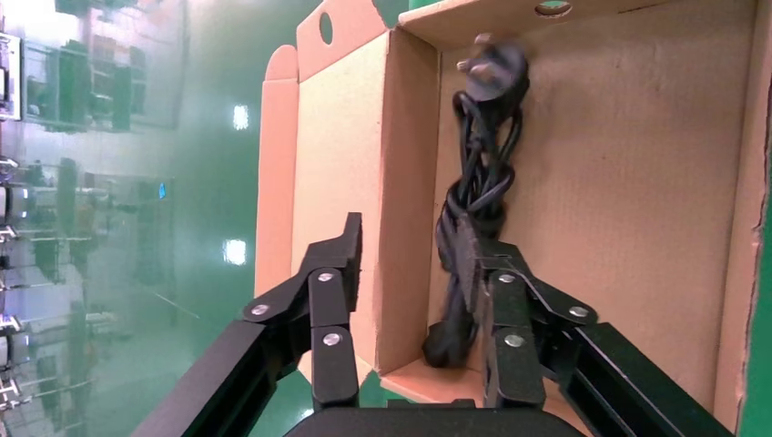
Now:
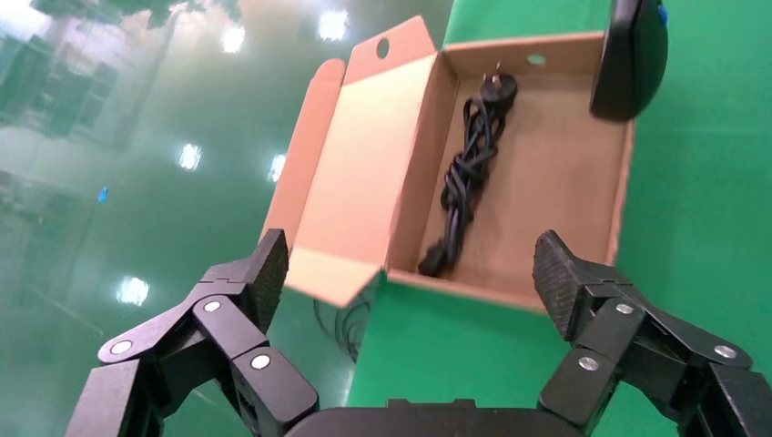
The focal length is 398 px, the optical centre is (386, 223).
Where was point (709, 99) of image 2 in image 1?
out of view
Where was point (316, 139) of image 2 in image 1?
[283, 164]
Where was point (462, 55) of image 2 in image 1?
[429, 24]
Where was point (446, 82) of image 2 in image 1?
[418, 64]
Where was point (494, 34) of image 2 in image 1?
out of view
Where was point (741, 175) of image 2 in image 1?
out of view
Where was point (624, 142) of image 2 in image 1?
[743, 144]
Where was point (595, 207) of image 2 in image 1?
[689, 257]
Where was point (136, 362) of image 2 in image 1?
on the gripper
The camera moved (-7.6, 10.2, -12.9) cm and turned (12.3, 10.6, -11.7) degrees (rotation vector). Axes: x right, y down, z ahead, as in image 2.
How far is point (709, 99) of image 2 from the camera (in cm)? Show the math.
Same point in image 1: out of view, so can't triangulate
Depth by eye ≈ 32.2 cm
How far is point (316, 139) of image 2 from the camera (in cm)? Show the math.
Same point in image 1: (283, 164)
Lens distortion: small
Without the rotation = (283, 164) rotated by (-12.3, -10.6, 11.7) degrees = (208, 220)
Shift in x = 208 - 316 = -108 px
Pixels from centre = 208 - 386 = -178 px
Depth = (focal length × move right - pixels from centre × move ahead) / shift = (398 × (-7.6) - (-178) × (-12.9)) / (-108) = (-3024.8 - 2296.2) / (-108) = -5321 / (-108) = 49.3 cm
